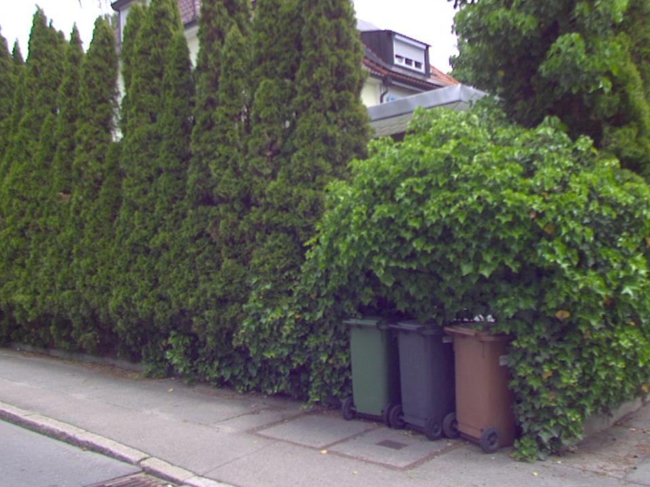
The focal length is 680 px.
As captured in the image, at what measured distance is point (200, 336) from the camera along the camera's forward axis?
7618 mm

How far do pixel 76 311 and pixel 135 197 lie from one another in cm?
208

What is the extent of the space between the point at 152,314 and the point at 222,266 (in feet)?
4.20

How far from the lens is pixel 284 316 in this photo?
645 cm

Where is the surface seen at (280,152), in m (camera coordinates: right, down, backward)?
(-0.47, -0.93, -7.14)

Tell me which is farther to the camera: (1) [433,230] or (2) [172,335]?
(2) [172,335]

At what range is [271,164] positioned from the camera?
22.7 ft

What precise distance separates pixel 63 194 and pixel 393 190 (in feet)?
19.3

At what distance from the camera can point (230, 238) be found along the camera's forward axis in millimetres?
7067

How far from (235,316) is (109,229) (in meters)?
2.71

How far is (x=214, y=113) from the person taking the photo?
7407 mm

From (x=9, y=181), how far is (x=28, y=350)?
2.61 m

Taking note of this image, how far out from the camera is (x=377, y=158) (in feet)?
18.2

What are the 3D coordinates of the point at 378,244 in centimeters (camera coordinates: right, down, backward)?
(42, 1, -535)

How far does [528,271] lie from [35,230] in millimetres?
7684

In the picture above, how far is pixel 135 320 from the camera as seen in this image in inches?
323

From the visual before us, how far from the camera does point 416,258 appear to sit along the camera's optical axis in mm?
5341

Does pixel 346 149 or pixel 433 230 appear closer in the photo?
pixel 433 230

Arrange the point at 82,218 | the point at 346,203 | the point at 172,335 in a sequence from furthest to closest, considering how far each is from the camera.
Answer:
the point at 82,218 → the point at 172,335 → the point at 346,203

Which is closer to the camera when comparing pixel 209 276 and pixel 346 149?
pixel 346 149

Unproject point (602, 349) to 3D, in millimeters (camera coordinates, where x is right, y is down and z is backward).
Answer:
(2008, 747, -4959)

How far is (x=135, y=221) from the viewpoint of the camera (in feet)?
26.4

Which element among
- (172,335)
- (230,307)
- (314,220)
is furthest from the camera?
(172,335)
